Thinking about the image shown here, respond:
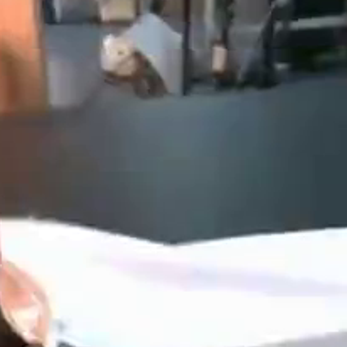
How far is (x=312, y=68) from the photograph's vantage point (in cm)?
409.5

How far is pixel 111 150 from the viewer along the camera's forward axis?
0.496m

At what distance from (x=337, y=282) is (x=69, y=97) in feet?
11.744

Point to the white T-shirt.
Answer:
(300, 319)

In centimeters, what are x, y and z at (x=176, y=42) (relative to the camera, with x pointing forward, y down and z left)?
(350.0, -76.8, 0.9)

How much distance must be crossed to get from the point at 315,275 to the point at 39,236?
150 mm

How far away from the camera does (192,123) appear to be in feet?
1.835

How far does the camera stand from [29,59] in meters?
1.034

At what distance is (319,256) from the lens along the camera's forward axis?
32.5cm

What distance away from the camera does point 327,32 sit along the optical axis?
4.242 m

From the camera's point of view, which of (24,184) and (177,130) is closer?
(24,184)

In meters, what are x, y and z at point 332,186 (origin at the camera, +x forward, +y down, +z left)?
(0.423, 0.010, -0.105)

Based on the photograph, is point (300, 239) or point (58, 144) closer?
point (300, 239)

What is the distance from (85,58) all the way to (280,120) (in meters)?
4.481

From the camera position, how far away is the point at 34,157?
48.2cm

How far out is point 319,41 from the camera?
4255 mm

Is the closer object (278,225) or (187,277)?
(187,277)

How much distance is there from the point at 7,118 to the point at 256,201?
0.308 metres
